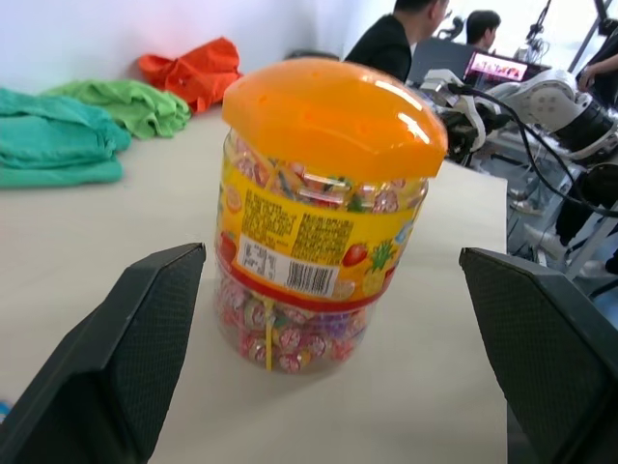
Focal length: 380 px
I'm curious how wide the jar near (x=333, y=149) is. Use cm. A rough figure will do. Approximately 11 cm.
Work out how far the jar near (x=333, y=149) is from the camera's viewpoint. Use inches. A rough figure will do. Estimated at 7 in.
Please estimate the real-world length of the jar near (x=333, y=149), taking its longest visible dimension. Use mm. Estimated 197 mm.
